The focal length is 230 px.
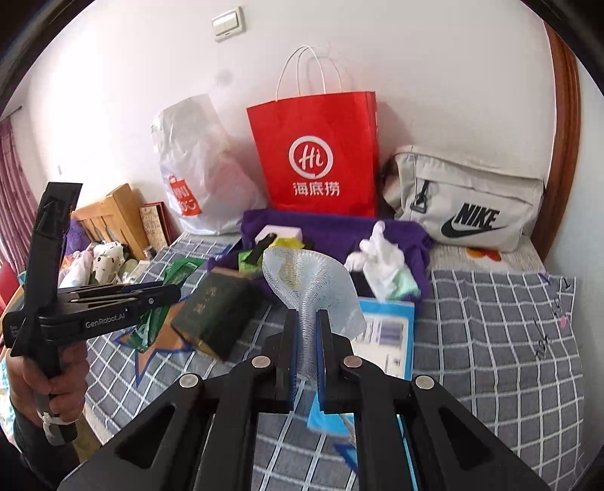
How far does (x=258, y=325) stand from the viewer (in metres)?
0.33

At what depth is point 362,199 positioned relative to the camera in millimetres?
429

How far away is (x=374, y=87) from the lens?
1.226 ft

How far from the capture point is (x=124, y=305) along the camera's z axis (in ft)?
0.40

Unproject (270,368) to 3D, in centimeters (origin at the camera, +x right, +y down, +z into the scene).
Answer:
(-1.3, 3.8, 7.3)

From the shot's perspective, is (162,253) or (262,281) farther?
(162,253)

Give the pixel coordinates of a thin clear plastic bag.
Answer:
[308,287]

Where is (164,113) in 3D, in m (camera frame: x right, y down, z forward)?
(-0.267, -0.269, 0.314)

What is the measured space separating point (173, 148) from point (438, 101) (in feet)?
1.81

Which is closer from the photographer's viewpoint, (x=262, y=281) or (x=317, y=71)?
(x=262, y=281)

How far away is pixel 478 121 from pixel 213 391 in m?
0.59

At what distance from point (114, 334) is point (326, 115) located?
22.56 inches

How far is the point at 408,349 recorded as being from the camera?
20.9 centimetres

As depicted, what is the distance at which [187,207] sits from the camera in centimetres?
46.7

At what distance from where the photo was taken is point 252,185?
1.647ft

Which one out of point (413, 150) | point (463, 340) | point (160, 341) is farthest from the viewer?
point (413, 150)

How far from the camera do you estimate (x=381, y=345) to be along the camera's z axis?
0.22 meters

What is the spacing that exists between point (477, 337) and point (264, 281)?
32.6 centimetres
